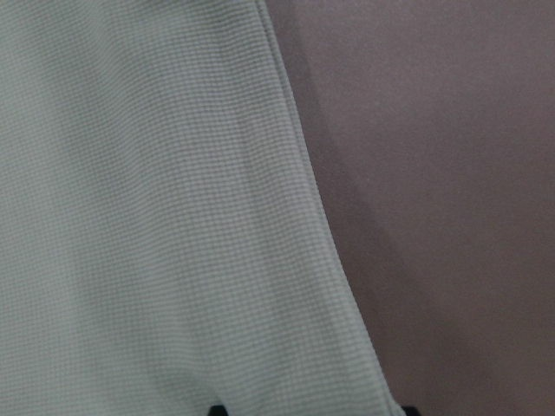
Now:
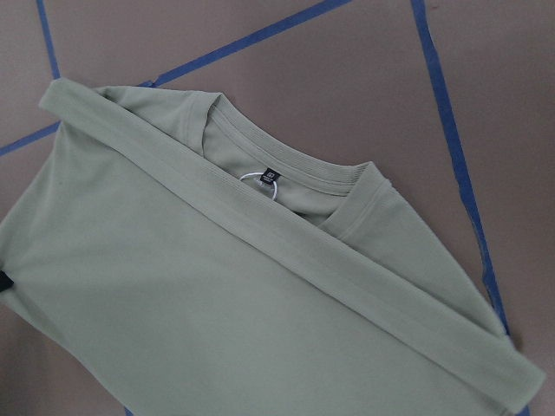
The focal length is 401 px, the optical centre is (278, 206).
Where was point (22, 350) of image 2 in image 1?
out of view
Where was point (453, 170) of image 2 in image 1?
out of view
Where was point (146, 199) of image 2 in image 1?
out of view
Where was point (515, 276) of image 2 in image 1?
out of view
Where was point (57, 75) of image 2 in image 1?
out of view
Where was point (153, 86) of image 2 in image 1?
out of view
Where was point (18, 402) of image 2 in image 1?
out of view
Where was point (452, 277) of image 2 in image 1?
out of view
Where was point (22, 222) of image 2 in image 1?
out of view
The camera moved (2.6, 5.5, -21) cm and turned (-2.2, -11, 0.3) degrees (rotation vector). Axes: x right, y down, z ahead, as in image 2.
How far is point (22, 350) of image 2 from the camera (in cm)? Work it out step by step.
Same point in image 1: out of view, so can't triangulate
Depth by eye ≈ 50.0 cm
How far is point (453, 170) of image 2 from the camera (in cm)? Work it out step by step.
Same point in image 1: out of view, so can't triangulate
Depth by eye ≈ 31.9 cm
